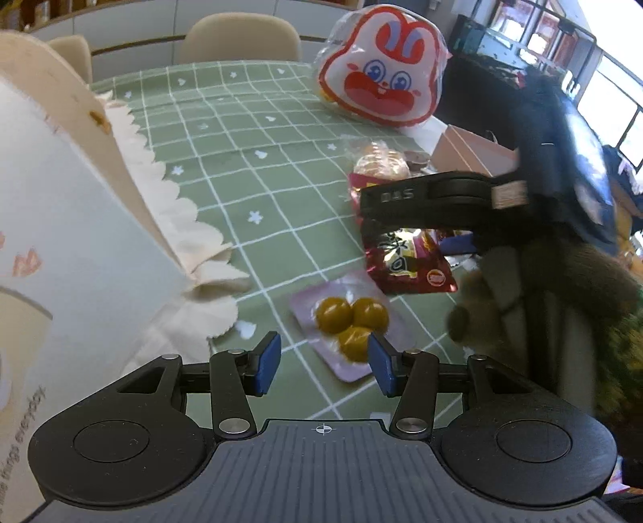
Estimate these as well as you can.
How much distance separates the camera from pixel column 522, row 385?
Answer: 6.9 cm or so.
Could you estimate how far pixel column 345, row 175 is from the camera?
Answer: 33.9 cm or so.
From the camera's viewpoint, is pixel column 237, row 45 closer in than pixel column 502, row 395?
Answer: No.
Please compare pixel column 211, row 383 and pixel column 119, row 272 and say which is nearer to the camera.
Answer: That would be pixel column 211, row 383.
